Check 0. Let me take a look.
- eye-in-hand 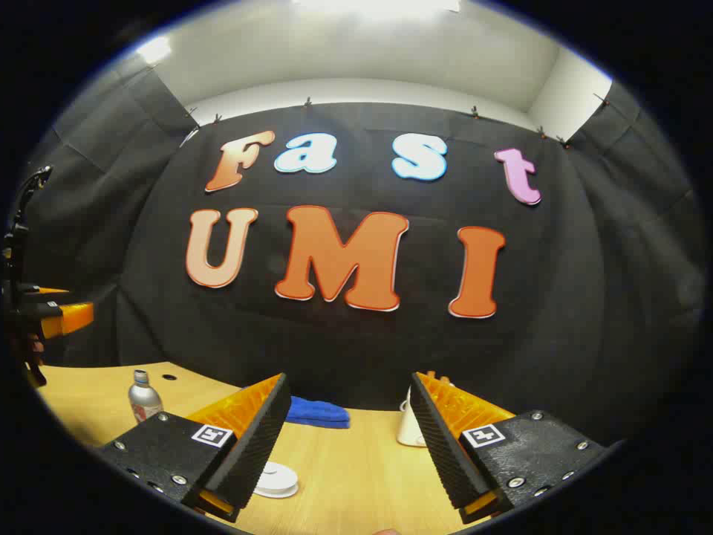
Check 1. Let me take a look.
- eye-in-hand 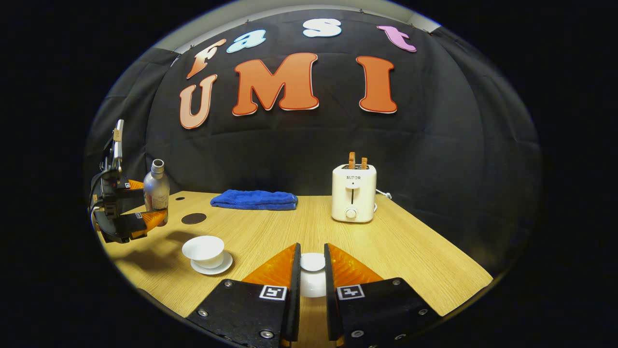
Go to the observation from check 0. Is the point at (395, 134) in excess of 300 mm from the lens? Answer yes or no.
Yes.
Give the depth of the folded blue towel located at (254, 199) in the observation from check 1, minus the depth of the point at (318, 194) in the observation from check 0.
-180 mm.
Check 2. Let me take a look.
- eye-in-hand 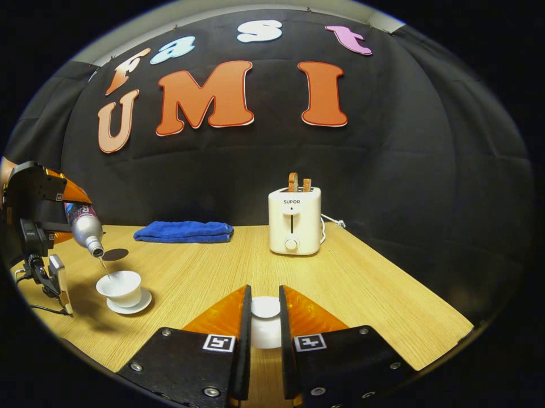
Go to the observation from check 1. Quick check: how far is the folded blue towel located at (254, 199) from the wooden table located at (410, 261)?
567 mm.
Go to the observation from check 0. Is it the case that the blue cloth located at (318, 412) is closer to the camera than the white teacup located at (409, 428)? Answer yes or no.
No.
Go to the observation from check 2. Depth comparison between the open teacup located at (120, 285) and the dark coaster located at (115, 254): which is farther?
The dark coaster.
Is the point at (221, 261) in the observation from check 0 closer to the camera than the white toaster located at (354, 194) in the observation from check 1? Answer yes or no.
No.
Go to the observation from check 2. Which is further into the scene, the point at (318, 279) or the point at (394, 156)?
The point at (394, 156).
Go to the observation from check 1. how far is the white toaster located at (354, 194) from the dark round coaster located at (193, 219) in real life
551 mm.
